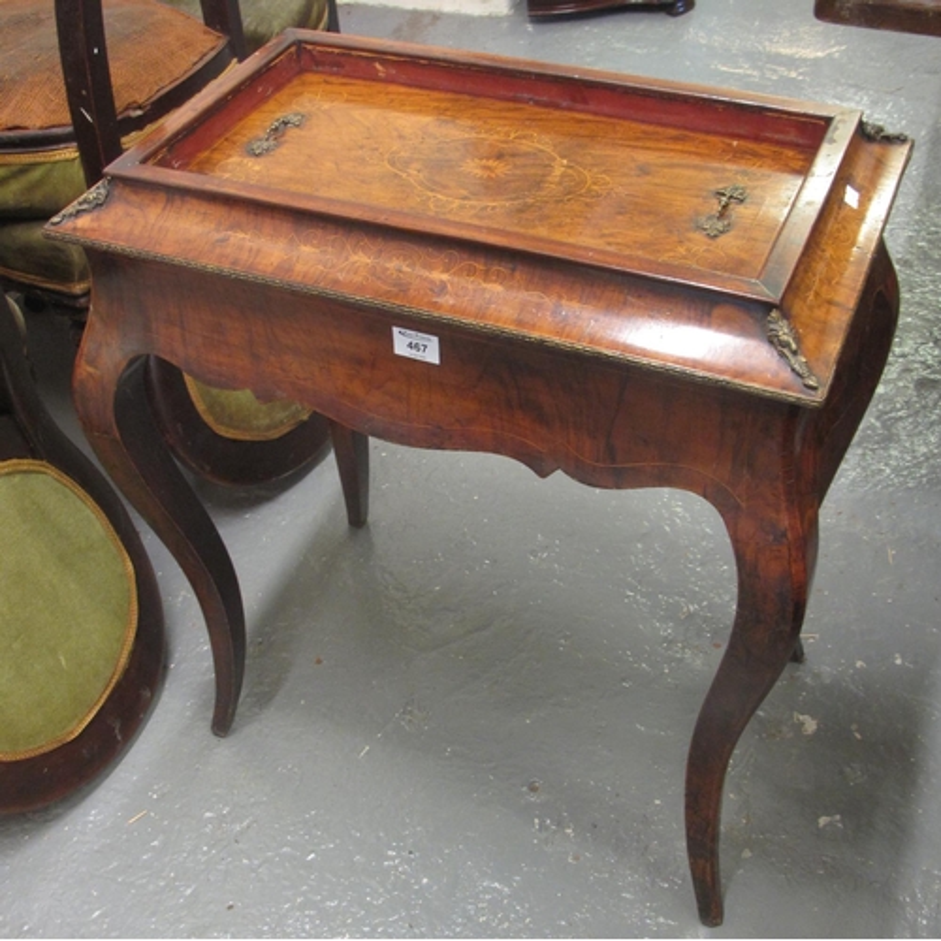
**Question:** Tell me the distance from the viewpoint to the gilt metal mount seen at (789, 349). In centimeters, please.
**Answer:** 113.4

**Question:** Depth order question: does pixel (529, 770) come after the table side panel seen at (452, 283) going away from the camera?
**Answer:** yep

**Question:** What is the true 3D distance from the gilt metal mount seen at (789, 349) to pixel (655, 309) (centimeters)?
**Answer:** 10.6

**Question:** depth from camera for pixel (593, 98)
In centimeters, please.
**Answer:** 143.8

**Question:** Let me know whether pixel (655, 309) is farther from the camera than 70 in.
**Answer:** nope

